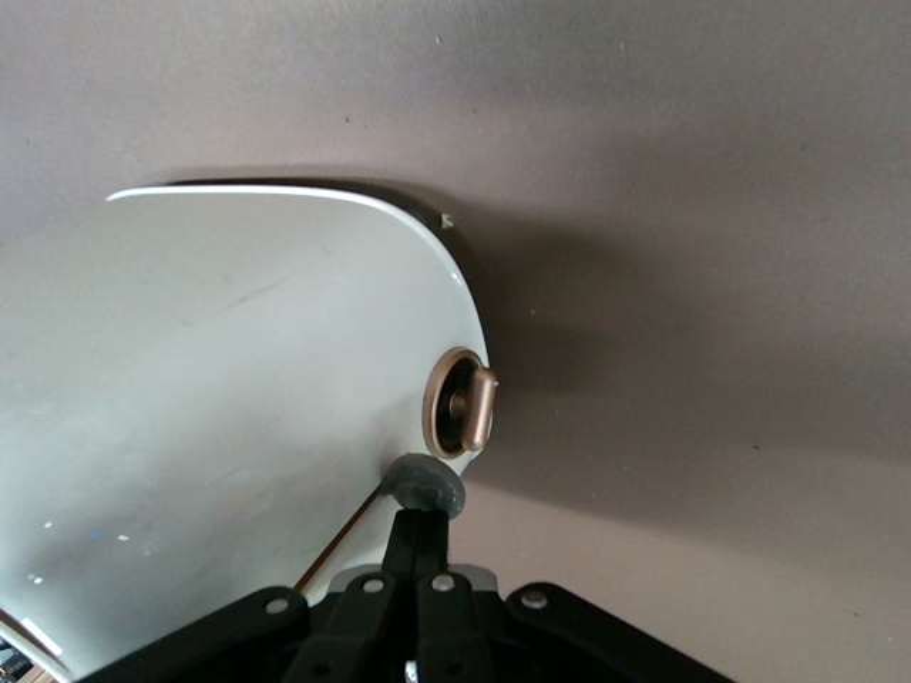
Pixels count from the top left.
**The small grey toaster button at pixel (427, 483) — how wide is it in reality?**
about 1.5 cm

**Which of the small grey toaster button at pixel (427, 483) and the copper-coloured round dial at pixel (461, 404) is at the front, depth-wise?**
the small grey toaster button

